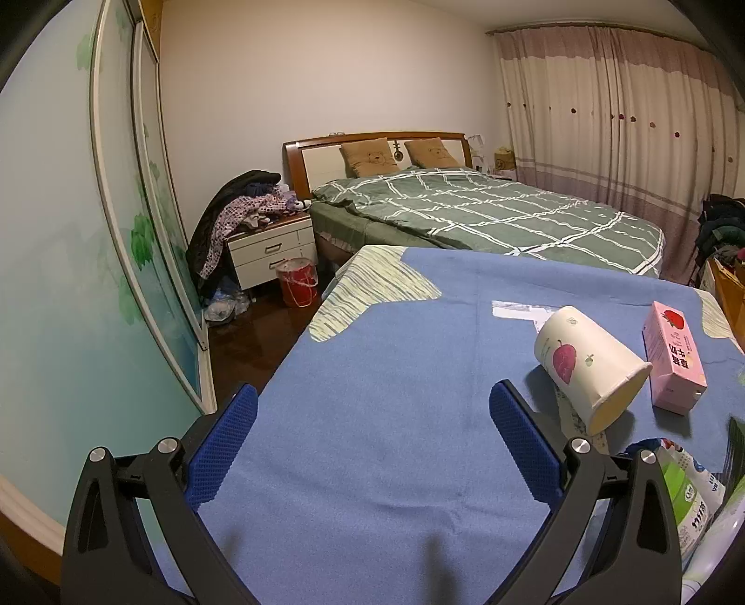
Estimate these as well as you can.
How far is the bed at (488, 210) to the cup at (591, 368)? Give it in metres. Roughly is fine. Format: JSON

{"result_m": 1.4}

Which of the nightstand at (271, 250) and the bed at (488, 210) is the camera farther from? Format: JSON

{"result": "nightstand"}

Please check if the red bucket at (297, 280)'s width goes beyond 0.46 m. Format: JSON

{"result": false}

